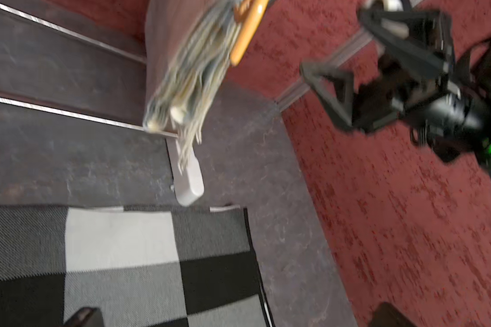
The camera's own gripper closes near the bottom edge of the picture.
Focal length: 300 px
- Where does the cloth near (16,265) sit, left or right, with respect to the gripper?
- Left
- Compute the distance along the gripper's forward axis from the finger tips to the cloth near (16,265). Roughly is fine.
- 18cm
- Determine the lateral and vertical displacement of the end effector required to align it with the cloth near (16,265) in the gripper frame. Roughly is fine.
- Left by 24cm, down by 17cm
